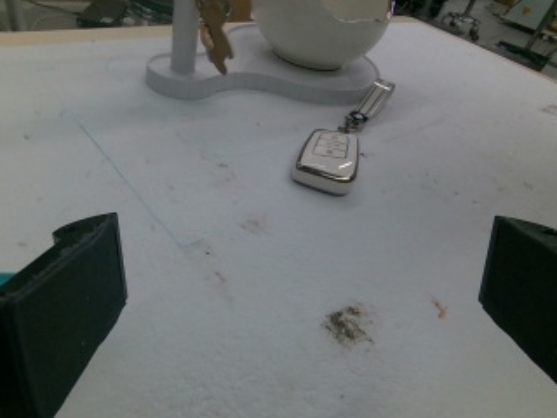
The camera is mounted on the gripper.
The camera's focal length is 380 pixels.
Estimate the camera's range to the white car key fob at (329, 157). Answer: Around 250 mm.
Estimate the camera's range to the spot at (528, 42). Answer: Around 3016 mm.
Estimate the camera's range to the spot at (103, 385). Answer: Around 131 mm.
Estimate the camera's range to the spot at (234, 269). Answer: Around 183 mm.
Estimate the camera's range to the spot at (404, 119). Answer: Around 365 mm.
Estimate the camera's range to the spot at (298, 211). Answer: Around 226 mm.
